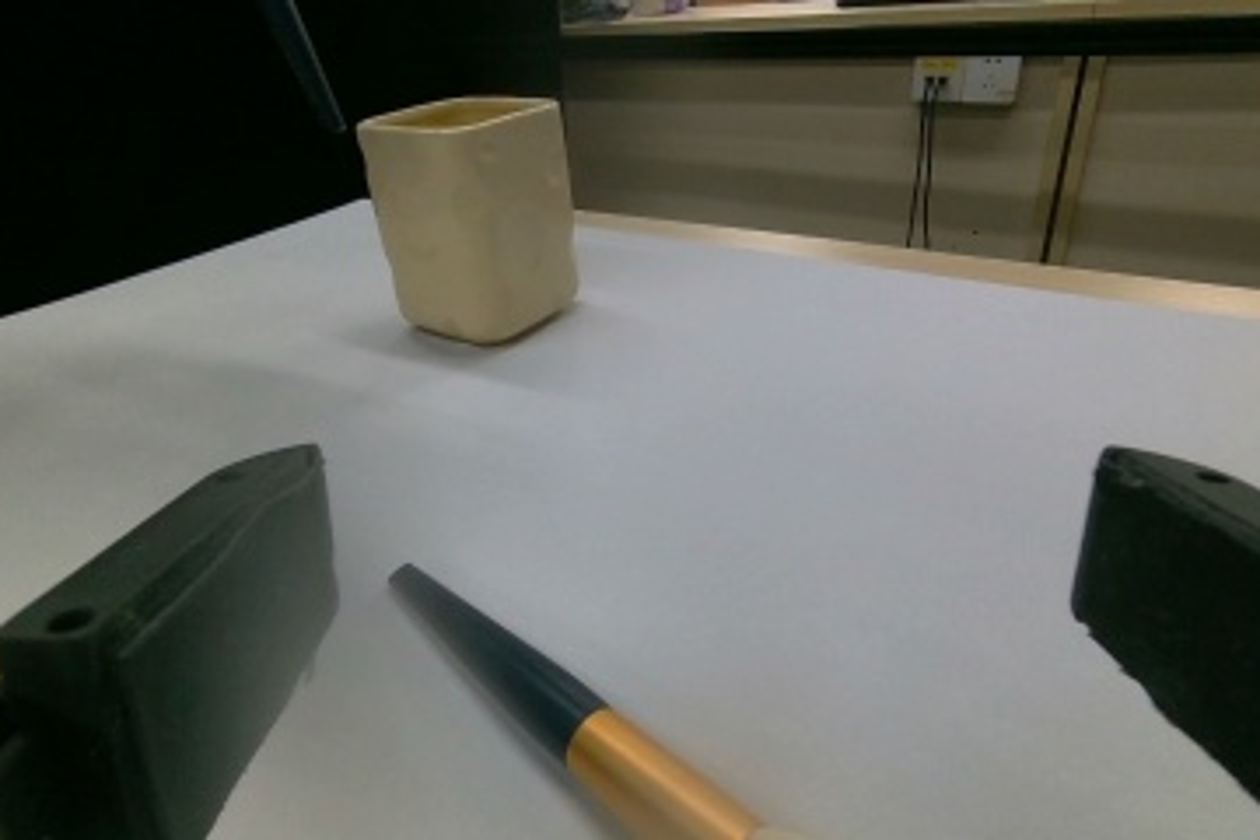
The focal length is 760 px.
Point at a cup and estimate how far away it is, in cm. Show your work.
Location: (470, 218)
Edges: (381, 236), (571, 205)
Span in the image = sqrt((571 - 381)^2 + (236 - 205)^2) = 193 px
Actual span ≈ 9.7 cm
Depth = focal length * actual span / span in the image = 760 * 9.7 / 193 = 38.2 cm
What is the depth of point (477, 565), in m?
0.246
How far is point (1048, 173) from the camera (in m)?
1.297
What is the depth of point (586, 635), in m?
0.216
